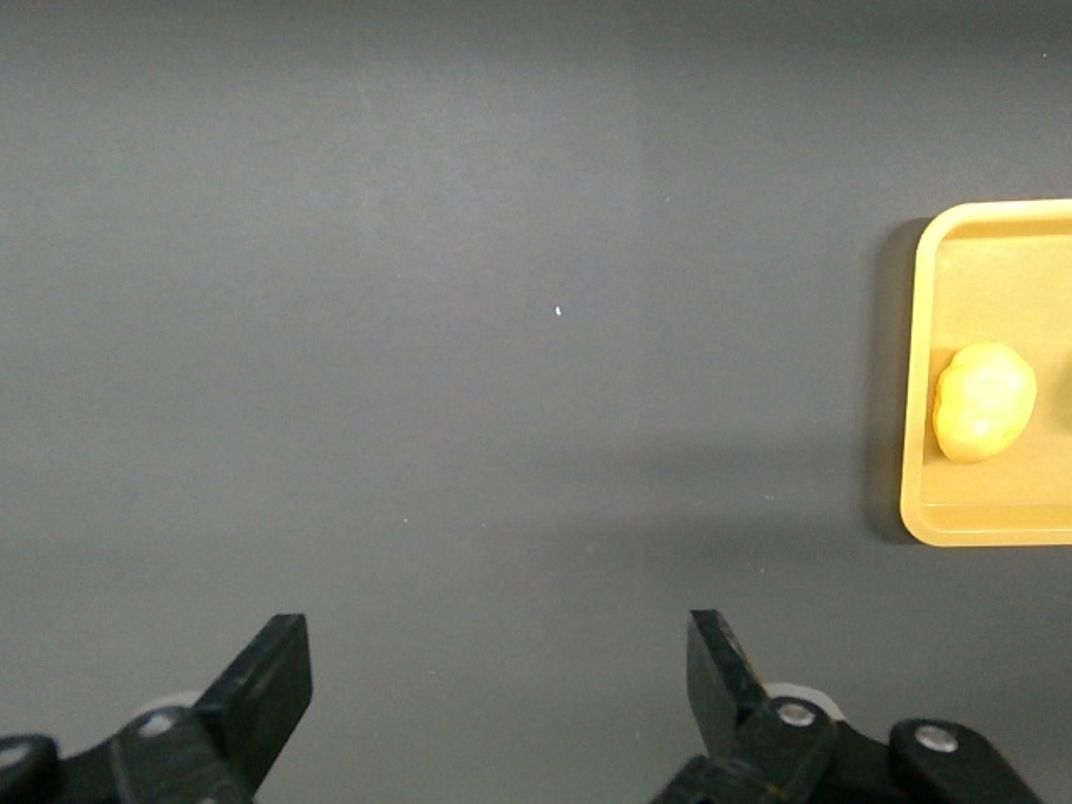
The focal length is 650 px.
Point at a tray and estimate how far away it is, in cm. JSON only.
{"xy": [1005, 525], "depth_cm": 51.1}
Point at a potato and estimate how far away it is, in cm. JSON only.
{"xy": [984, 399], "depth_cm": 47.0}
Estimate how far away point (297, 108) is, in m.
0.50
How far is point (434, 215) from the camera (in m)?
0.51
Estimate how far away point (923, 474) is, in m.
0.52
